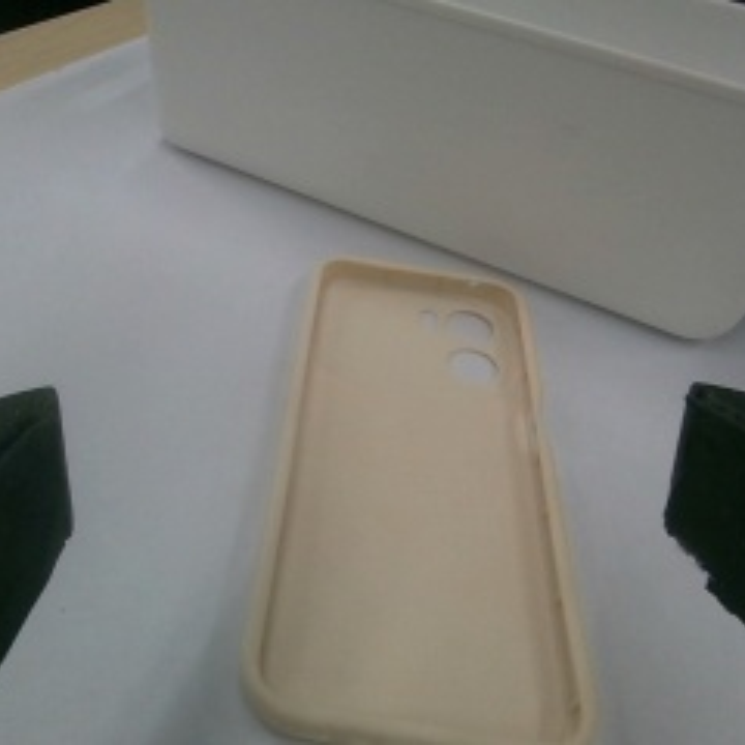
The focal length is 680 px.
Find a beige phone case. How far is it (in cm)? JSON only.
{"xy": [420, 513], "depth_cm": 19.2}
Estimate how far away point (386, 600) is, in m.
0.172
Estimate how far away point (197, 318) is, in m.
0.239
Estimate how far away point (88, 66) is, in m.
0.369
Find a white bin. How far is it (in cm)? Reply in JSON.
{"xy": [557, 131], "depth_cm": 22.8}
